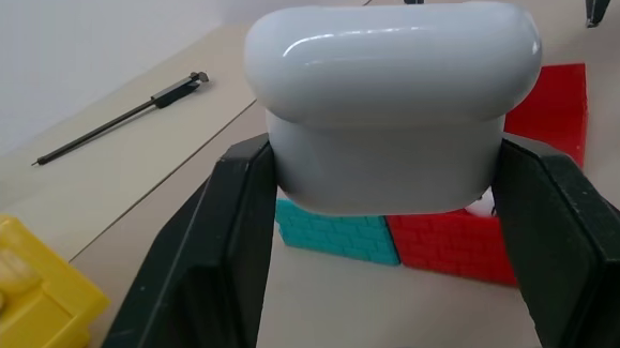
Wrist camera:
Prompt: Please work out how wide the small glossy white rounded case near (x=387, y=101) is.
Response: ~4.5 cm

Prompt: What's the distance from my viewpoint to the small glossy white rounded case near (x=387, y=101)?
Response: ~7.3 cm

